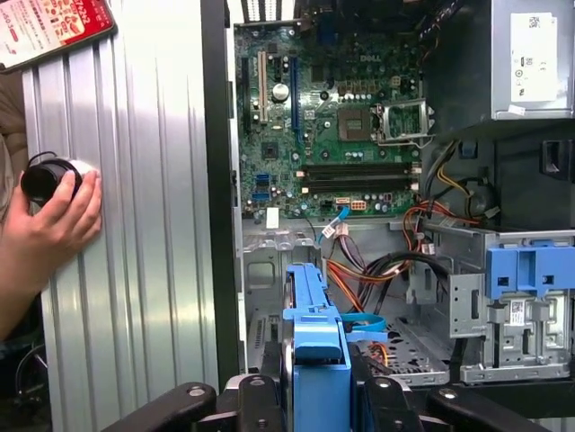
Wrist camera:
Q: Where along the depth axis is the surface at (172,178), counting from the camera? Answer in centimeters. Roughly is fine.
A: 47
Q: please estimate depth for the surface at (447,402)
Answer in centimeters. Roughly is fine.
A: 10
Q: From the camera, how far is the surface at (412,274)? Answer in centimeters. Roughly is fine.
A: 43
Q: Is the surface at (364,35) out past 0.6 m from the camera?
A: no
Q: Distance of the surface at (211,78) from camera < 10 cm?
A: no
